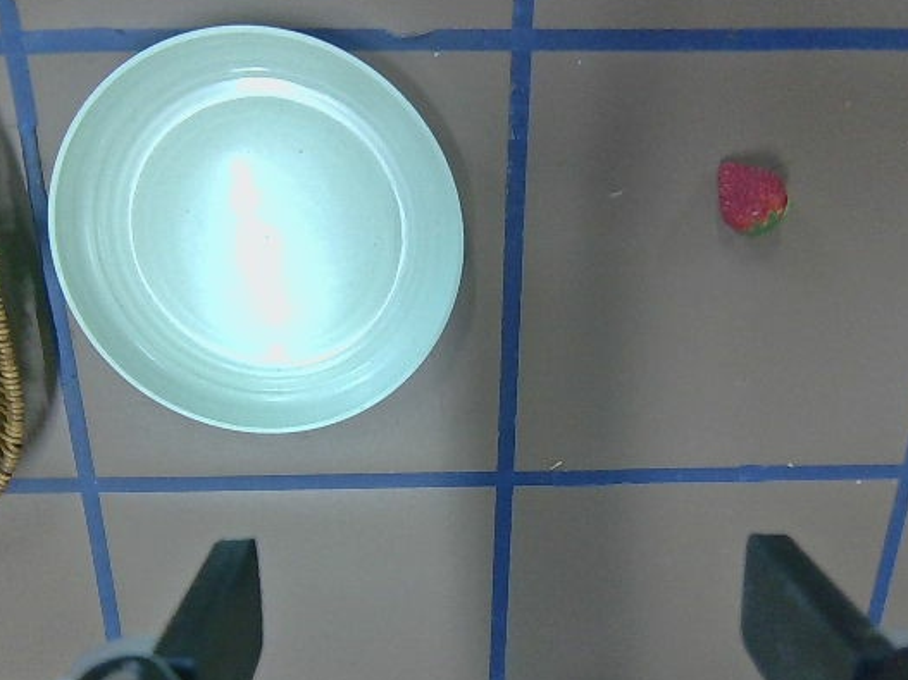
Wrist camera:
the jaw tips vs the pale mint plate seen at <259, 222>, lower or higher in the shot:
Lower.
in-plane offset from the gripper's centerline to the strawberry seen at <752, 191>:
5.2 inches to the right / 2.7 inches up.
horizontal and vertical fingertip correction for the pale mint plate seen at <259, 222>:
4.3 inches to the left / 2.1 inches up.
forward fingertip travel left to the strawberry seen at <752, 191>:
9.8 inches.
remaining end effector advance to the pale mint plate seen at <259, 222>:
10.1 inches.
